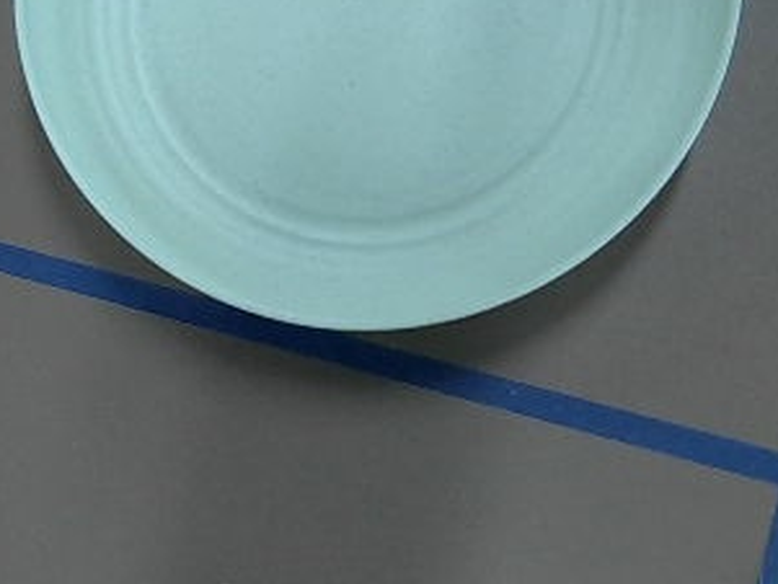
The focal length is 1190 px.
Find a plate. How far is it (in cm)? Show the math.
Position in the image: (378, 11)
Endpoints: (19, 33), (732, 33)
Span in pixels = 732 − 19 = 713 px
True span ≈ 22.6 cm
Depth = focal length × true span / span in pixels = 1190 × 22.6 / 713 = 37.7 cm
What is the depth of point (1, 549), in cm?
41.0
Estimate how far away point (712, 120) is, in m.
0.389
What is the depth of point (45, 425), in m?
0.411
